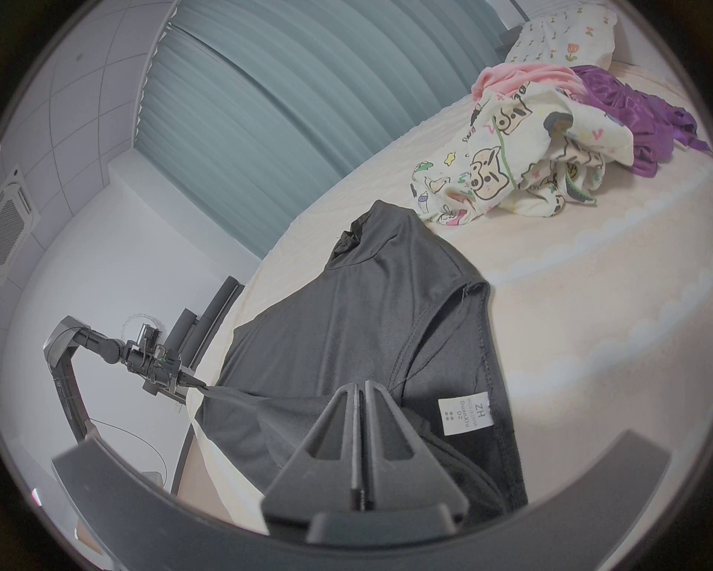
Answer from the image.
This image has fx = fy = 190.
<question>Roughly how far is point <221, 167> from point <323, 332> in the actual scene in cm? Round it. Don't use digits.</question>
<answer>two hundred twenty-two centimetres</answer>
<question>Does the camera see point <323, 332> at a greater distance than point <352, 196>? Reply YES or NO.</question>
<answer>NO</answer>
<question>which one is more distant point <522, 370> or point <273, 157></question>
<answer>point <273, 157></answer>
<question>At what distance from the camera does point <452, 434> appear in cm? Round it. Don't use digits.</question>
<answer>eight centimetres</answer>
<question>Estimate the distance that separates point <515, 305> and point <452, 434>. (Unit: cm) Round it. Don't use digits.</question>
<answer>nine centimetres</answer>
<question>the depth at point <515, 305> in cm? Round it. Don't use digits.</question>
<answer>eleven centimetres</answer>
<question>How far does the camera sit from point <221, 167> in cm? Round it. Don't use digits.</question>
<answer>one hundred fifty centimetres</answer>
